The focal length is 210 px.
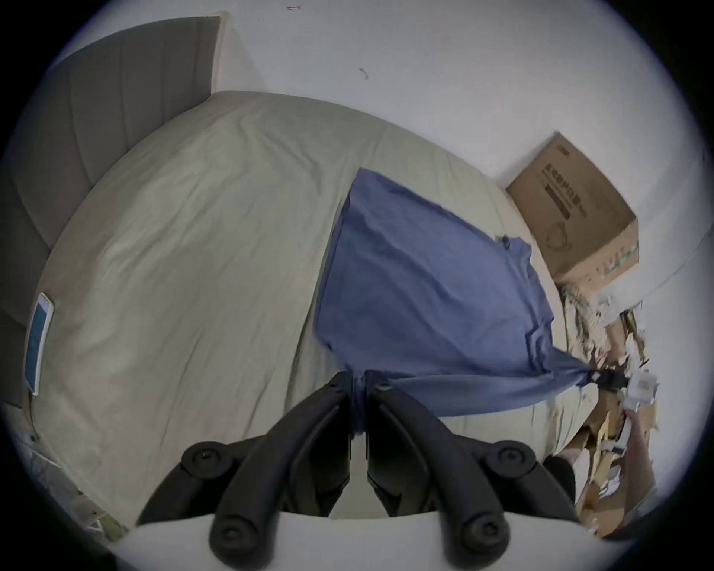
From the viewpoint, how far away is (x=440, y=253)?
363mm

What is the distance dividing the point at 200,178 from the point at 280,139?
0.208 metres

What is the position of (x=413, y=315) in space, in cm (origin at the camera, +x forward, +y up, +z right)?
(27.8, -3.8, 7.6)

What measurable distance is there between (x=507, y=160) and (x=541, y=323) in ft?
2.856

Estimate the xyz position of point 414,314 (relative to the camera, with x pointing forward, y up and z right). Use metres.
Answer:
(0.278, -0.038, 0.078)

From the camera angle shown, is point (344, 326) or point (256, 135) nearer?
point (344, 326)

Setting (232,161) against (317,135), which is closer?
(232,161)

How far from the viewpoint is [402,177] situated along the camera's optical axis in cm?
45.5

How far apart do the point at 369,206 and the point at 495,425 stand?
1.425 ft

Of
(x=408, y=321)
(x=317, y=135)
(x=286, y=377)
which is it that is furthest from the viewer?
(x=317, y=135)

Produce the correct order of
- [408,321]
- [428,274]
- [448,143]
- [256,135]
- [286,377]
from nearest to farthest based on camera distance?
[286,377], [408,321], [428,274], [256,135], [448,143]

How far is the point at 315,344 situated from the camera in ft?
0.723

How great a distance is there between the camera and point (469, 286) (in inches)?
13.88

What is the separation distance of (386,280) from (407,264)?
0.051 meters

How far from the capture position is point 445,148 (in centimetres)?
77.5

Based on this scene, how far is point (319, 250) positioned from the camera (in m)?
0.277

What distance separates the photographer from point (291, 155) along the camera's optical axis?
35.9cm

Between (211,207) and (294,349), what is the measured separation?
0.235 metres

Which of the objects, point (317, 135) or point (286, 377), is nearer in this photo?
point (286, 377)

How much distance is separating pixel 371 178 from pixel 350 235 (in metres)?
0.180

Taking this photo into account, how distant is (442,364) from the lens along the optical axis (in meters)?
0.261

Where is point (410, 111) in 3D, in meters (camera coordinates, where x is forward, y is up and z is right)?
(0.644, 0.705, 0.214)

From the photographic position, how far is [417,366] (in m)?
0.248
